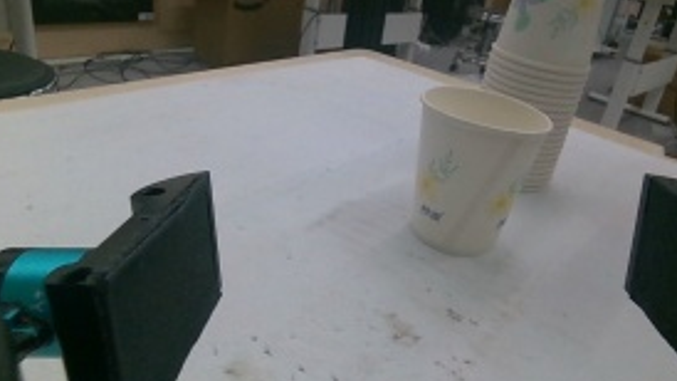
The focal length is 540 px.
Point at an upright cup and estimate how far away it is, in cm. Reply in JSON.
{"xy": [475, 184], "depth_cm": 28.4}
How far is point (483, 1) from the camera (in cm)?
353.9
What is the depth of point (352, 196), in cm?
35.3
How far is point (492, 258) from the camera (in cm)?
31.4
